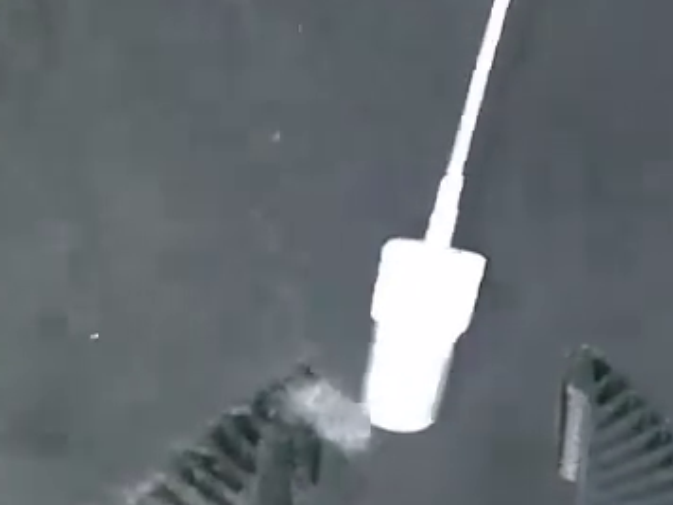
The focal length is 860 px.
How far into the scene is point <36, 483>, counting from the camera? (in inches)
8.1
More than 4 inches between the camera and point <573, 205>?
Yes.
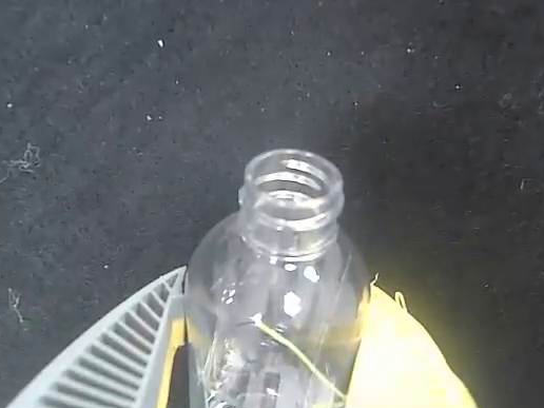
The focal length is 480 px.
How far into the scene is point <122, 21>, counting from the camera? (in inches)
5.2
More than 6 inches between the camera and point <167, 303>?
No.
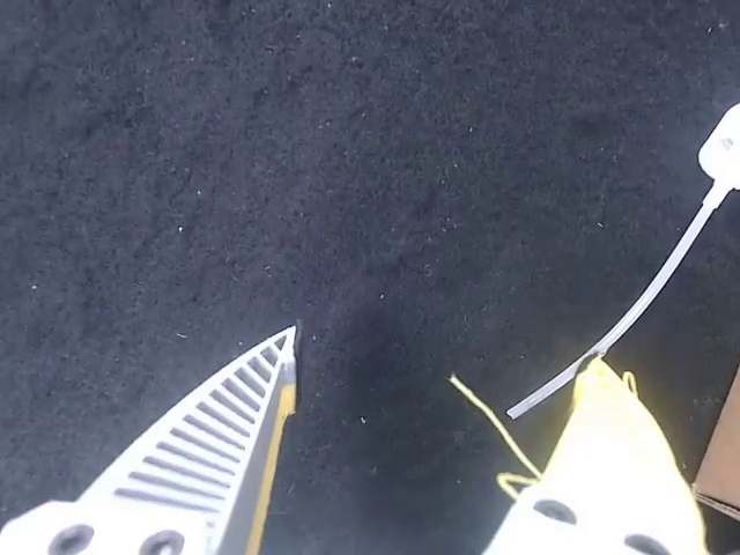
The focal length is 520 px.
How far into the scene is point <716, 523>, counting from the camera? (in inches)
6.2
More than 3.2 inches between the camera and point <491, 384>?
Yes.
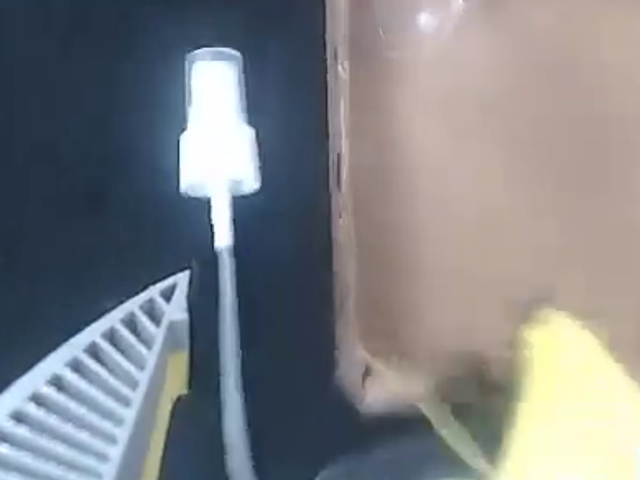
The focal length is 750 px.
How far into the scene is point <241, 212>, counting from the camera? (in inches)
8.8
More than 6 inches between the camera and point <323, 60>?
Yes.
